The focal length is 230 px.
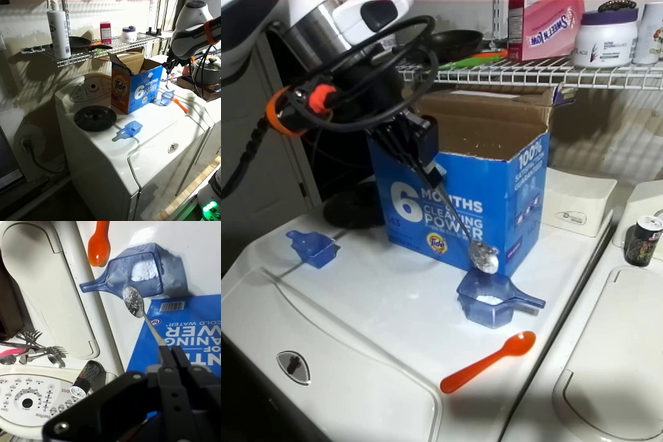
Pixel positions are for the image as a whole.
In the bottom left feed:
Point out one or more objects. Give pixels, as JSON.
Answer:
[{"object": "silver spoon", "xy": [135, 302]}]

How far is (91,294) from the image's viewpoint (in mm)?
449

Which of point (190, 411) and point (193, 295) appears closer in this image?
point (190, 411)

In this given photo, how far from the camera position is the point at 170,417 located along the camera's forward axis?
3.17 inches

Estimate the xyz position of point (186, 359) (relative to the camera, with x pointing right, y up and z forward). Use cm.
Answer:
(4.8, -1.8, 13.9)

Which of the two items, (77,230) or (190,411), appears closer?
(190,411)

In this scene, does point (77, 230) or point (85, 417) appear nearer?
point (85, 417)

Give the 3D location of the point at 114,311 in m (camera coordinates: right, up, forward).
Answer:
(0.008, 0.040, 0.457)

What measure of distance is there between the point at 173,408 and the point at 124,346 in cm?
42.3

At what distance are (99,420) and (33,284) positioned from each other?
0.419 m

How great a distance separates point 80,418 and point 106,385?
0.025 m

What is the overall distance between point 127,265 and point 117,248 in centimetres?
6.7

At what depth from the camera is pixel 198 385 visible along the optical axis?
0.107m

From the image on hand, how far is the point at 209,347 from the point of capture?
0.266 metres

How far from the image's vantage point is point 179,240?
33.3cm

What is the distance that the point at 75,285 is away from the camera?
444 mm

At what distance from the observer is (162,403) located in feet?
0.298

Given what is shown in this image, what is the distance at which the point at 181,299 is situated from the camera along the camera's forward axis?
38.0 cm
